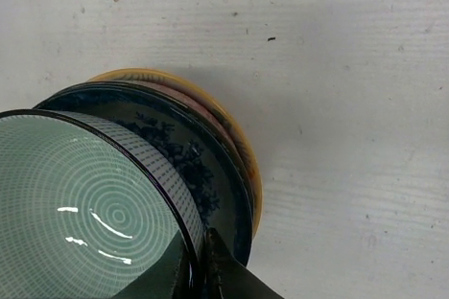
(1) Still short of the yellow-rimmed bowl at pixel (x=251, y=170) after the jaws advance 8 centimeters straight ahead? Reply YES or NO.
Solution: NO
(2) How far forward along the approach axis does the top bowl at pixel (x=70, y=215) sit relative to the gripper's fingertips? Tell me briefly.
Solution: Still 1.8 centimeters.
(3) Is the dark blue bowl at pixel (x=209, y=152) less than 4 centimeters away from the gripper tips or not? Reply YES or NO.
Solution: YES
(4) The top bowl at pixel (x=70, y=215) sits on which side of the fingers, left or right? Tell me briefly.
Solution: left
